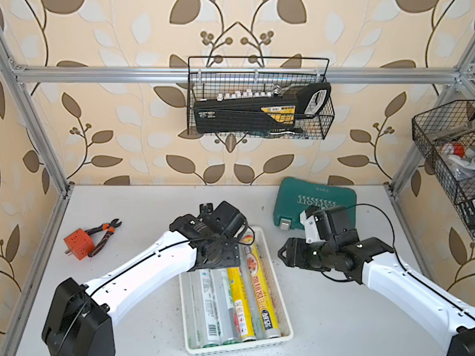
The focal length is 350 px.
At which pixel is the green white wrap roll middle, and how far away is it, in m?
(193, 305), 0.891 m
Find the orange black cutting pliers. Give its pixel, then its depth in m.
(109, 228), 1.101 m
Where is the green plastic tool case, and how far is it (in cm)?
(293, 197), 115.5 cm
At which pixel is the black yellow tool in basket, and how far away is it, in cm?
(280, 109), 82.3 cm
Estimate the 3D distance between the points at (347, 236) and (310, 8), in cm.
55.0
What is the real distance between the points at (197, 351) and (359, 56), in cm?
85.1
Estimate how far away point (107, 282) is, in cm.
47.9
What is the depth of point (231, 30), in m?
0.86
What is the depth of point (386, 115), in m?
1.04
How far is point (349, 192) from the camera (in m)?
1.16
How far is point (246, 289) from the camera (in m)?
0.92
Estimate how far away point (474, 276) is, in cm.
91.2
